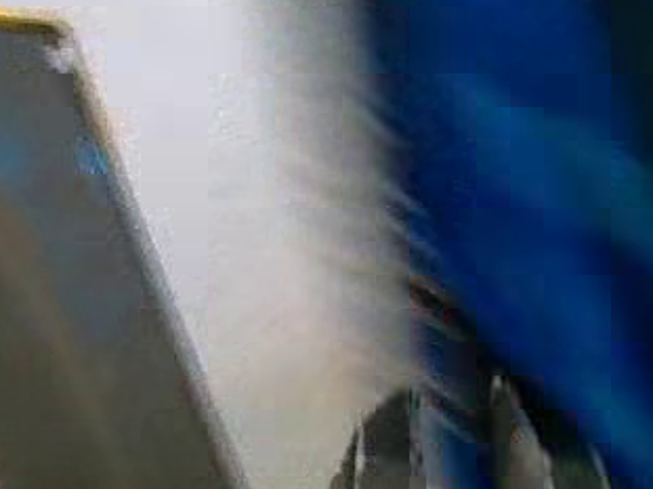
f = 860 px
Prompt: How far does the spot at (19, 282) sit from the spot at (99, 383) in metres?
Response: 0.049m

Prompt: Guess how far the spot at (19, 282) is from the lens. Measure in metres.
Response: 0.328m

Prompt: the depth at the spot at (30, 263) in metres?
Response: 0.331m

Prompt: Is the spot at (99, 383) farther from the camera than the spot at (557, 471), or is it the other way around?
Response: The spot at (99, 383)

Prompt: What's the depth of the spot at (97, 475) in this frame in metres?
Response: 0.333m

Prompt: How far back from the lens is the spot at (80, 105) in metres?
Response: 0.350m

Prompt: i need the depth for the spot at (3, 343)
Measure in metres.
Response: 0.323m

